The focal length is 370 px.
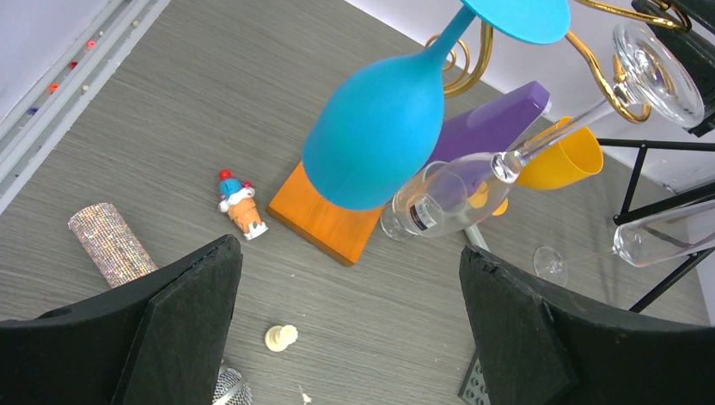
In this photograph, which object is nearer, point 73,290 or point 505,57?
point 73,290

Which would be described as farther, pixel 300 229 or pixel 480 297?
pixel 300 229

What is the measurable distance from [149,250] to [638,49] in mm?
417

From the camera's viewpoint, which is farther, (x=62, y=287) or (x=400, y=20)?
(x=400, y=20)

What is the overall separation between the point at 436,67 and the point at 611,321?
6.32 inches

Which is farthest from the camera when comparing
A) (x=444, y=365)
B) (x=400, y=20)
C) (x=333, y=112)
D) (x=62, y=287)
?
(x=400, y=20)

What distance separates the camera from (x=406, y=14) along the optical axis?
2.169 feet

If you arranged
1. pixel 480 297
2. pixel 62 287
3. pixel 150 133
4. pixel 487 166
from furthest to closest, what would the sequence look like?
pixel 150 133 > pixel 62 287 > pixel 487 166 > pixel 480 297

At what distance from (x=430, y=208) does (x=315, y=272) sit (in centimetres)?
15.3

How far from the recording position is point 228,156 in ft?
1.45

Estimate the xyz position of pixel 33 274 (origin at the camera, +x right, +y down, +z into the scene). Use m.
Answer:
(-0.286, 0.064, 0.325)

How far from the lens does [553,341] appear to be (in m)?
0.08

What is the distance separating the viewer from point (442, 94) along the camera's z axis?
8.40 inches

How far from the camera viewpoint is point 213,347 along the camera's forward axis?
0.12 metres

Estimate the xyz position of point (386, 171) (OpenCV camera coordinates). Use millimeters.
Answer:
(18, -19, 230)

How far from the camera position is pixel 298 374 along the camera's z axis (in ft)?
1.26

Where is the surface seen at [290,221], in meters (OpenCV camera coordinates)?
(-0.076, 0.022, 0.423)

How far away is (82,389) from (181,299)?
0.112ft

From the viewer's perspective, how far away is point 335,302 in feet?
1.41

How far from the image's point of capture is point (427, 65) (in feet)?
0.65

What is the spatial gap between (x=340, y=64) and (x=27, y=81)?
389mm

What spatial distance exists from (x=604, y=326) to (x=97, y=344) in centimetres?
9.0

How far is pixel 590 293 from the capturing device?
0.62 m
